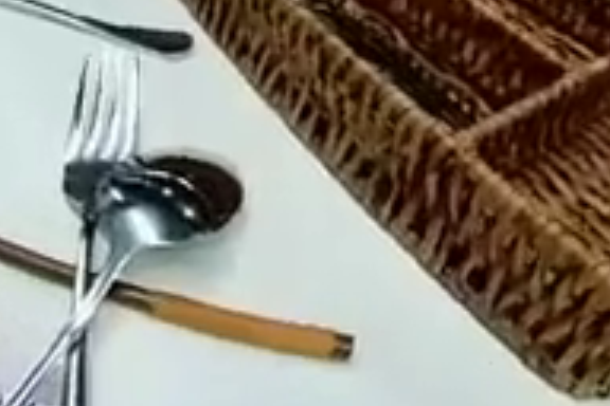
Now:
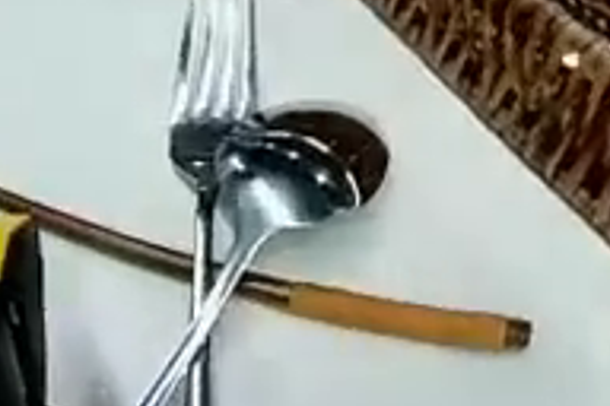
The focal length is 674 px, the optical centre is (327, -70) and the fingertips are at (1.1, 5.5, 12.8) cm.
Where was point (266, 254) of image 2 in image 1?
[134, 267]
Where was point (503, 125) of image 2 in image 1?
[346, 175]
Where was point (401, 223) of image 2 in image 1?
[251, 250]
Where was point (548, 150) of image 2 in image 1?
[382, 197]
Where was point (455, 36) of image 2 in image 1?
[308, 99]
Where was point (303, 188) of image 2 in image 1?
[169, 217]
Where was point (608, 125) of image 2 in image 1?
[425, 177]
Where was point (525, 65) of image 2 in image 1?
[361, 125]
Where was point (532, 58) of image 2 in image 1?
[365, 120]
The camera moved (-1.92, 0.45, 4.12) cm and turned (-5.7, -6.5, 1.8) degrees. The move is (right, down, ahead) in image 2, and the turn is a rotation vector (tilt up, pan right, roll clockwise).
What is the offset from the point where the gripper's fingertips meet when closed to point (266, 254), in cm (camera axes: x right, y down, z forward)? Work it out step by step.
Match in image 1: (134, 267)
Lens distortion: too large to triangulate
Estimated depth ≈ 16.4 cm
Right of the camera ≈ -1.6 cm
Down from the camera ≈ 8.7 cm
From the fingertips = (right, down, depth) - fingertips = (-1.6, 8.7, 16.4) - (1.1, 5.5, 12.8) = (-2.7, 3.2, 3.6) cm
Would closing now pinch that exact spot? no
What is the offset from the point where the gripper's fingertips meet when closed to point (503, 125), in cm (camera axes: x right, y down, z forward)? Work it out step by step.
Match in image 1: (346, 175)
Lens distortion: too large to triangulate
Estimated depth ≈ 20.3 cm
Right of the camera ≈ 5.6 cm
Down from the camera ≈ 6.2 cm
From the fingertips = (right, down, depth) - fingertips = (5.6, 6.2, 20.3) - (1.1, 5.5, 12.8) = (4.5, 0.7, 7.5) cm
Would closing now pinch that exact spot? no
